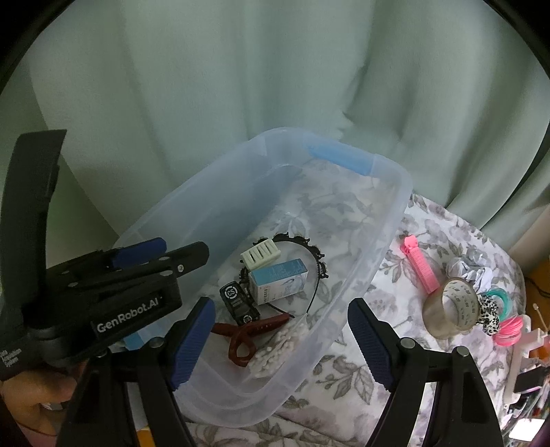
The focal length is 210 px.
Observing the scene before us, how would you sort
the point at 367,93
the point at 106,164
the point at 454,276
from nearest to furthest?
the point at 106,164 → the point at 454,276 → the point at 367,93

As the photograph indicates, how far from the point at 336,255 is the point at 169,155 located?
29.3 cm

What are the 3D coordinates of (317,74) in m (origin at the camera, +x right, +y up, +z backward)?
(0.068, 0.291, -0.278)

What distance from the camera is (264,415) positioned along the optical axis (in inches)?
3.47

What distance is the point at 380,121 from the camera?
0.332 metres

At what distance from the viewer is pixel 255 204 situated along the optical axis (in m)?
0.331

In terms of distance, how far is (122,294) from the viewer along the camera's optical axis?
0.228ft

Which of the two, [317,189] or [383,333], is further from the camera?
[317,189]

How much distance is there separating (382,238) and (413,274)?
0.206 metres

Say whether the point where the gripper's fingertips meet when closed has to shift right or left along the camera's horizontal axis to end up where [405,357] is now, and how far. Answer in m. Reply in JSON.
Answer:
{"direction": "right", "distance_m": 0.048}

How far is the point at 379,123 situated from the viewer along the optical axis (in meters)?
0.338

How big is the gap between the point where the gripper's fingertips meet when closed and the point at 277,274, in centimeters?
12.7

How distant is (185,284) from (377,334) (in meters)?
0.274

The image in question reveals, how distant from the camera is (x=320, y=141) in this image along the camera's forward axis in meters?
0.253

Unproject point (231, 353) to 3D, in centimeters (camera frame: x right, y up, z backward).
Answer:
(-5.7, -13.6, -22.8)

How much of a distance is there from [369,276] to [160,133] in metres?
0.284

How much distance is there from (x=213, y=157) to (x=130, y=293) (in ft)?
0.946

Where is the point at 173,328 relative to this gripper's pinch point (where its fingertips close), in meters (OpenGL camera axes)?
(-0.048, -0.002, 0.049)

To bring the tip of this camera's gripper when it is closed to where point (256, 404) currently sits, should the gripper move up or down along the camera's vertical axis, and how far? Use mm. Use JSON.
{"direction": "down", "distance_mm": 54}

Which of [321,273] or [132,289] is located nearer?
[132,289]

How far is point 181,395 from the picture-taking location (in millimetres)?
93

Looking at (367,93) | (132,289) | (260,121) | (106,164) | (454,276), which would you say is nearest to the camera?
(132,289)

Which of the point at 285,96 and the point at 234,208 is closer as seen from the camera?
the point at 234,208

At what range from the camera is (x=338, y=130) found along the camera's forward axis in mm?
423

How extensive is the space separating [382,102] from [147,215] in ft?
1.361

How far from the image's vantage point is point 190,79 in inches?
7.58

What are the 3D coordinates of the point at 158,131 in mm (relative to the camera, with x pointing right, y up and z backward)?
(-154, 141, -213)
